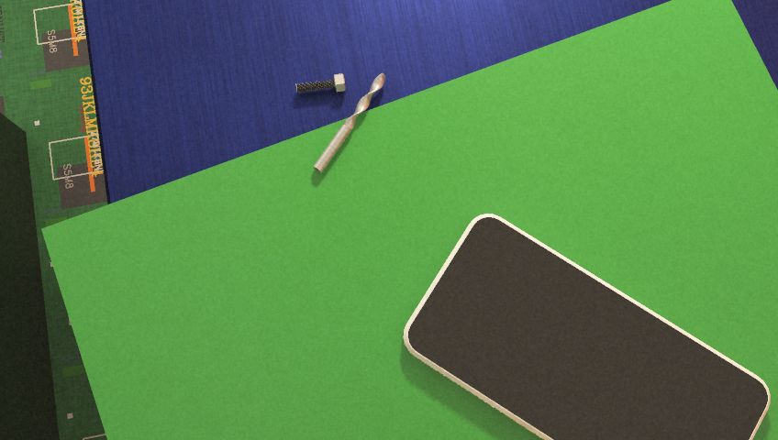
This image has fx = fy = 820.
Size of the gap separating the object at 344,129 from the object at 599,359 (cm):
7.1
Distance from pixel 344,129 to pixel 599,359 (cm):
15.7
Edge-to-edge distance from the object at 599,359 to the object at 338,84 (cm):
8.8
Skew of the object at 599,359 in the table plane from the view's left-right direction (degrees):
32
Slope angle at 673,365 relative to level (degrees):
0
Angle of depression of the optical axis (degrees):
78
